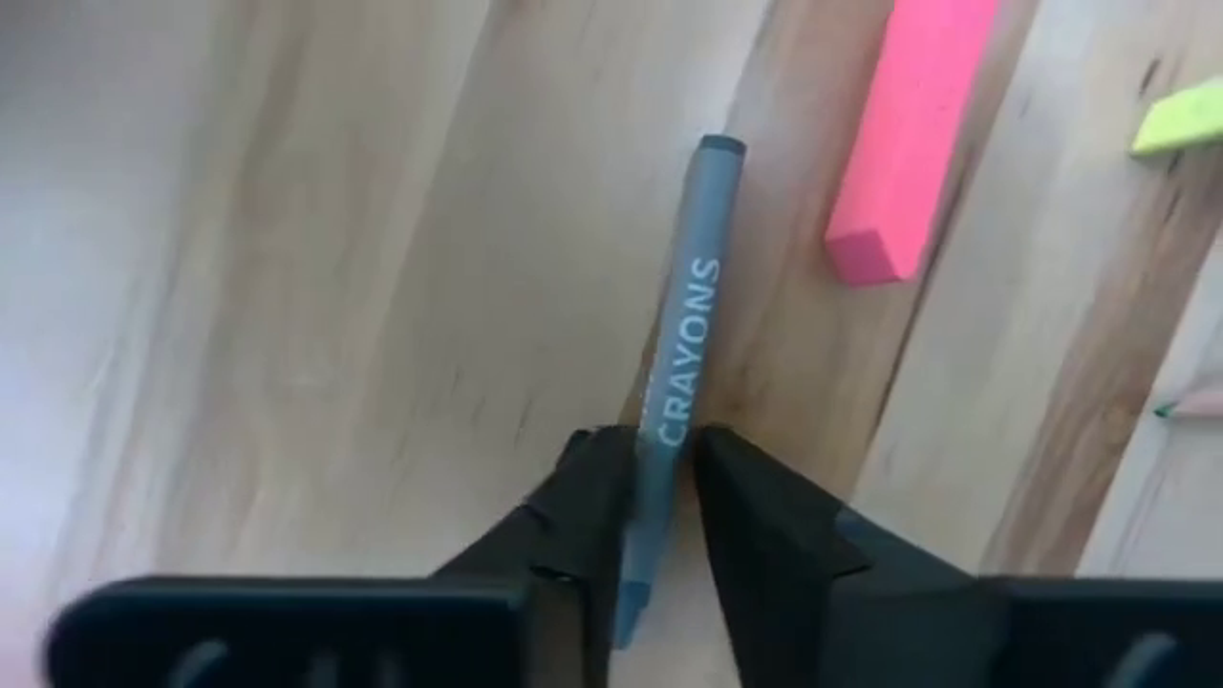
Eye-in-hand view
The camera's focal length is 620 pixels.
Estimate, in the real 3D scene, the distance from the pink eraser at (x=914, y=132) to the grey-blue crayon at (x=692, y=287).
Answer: The distance from the pink eraser to the grey-blue crayon is 3.7 cm.
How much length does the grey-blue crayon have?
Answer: At its longest, the grey-blue crayon measures roughly 7.8 cm.
